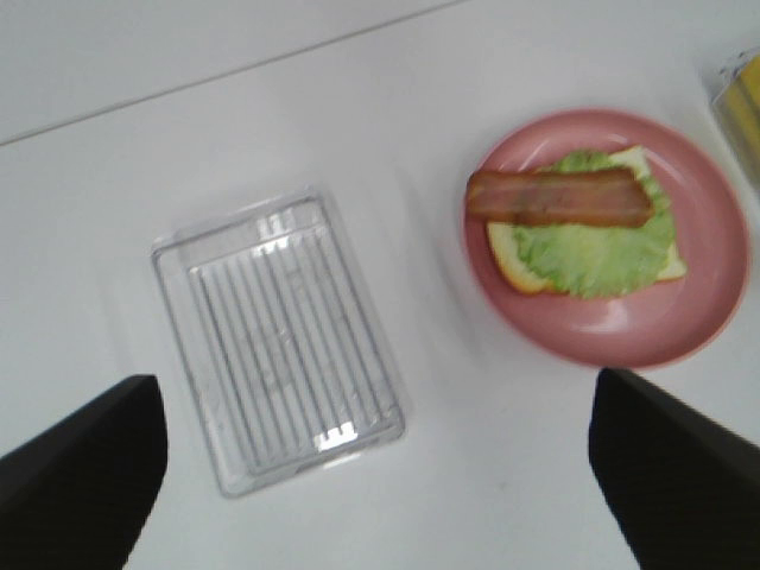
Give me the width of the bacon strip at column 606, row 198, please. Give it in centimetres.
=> 4 cm wide.
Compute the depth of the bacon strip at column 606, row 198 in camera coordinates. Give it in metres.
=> Its depth is about 0.44 m.
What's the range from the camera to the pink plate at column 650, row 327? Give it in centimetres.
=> Close to 44 cm.
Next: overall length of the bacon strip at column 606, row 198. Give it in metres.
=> Best guess, 0.13 m.
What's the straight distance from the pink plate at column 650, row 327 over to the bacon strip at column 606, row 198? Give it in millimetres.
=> Roughly 101 mm.
